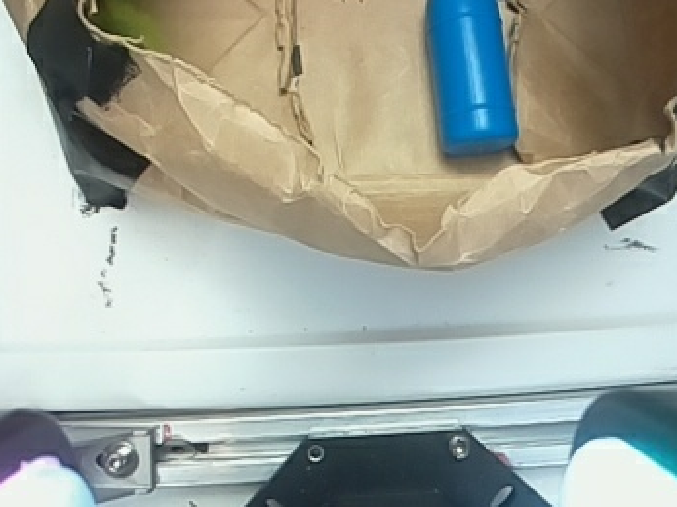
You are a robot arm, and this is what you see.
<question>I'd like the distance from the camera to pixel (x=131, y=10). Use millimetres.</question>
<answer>267</answer>
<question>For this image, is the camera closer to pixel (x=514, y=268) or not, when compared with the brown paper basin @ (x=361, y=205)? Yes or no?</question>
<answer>No.</answer>
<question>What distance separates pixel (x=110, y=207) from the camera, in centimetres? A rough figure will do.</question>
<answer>29</answer>
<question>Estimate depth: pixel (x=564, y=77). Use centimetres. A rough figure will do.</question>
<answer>30</answer>
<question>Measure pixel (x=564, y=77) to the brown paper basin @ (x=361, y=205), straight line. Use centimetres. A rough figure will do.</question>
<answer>18</answer>
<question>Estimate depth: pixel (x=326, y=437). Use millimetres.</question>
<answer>283</answer>
